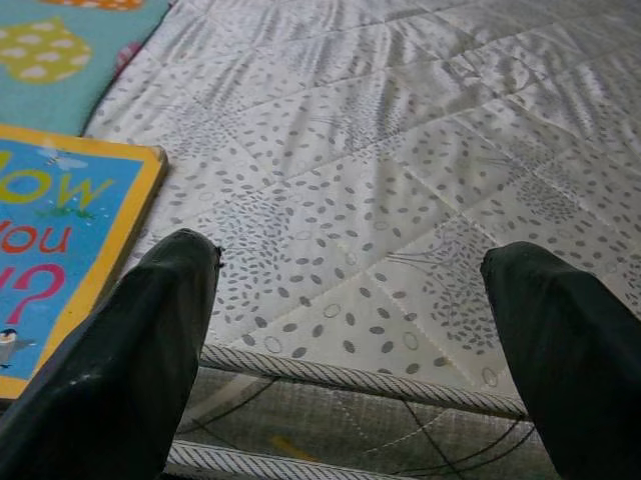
Query: Less than 40 centimeters between the lens and point <381, 434>? (Y/N)
Result: Y
Query: Range to point <172, 246>? Answer in a sentence.
Result: I'd estimate 8.6 centimeters.
Query: Give the depth of point <288, 314> relative to the camera. Tell me briefly.
Result: Close to 23.6 centimeters.
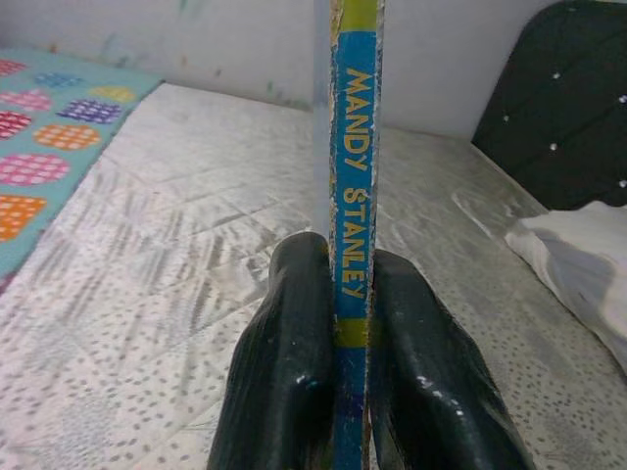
Query: Less than 27 centimeters between the lens and point <242, 284>? (Y/N)
Result: N
Query: Range to point <93, 118>? Answer in a sentence.
Result: I'd estimate 96.0 centimeters.
Query: Give the depth of point <357, 143> relative to the camera. Tell me briefly.
Result: Close to 7.1 centimeters.
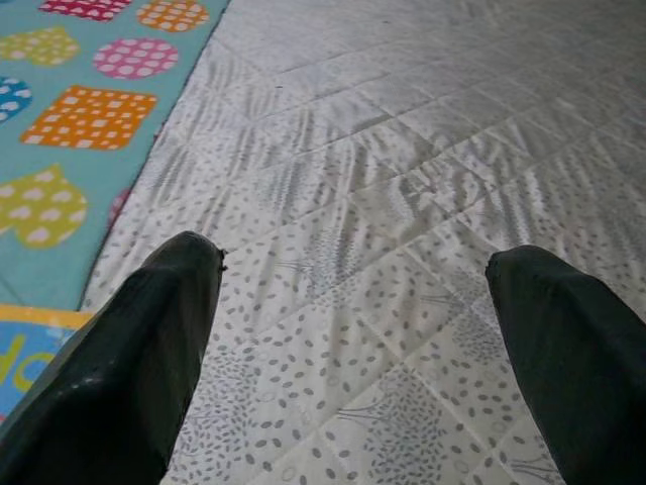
Query: Less than 4 centimeters between the lens and point <528, 324>? (Y/N)
Result: N
Query: Range to point <476, 292>? Answer in a sentence.
Result: I'd estimate 42.4 centimeters.
Query: Give the depth of point <516, 150> relative to the camera. Tell me briefly.
Result: Close to 59.8 centimeters.
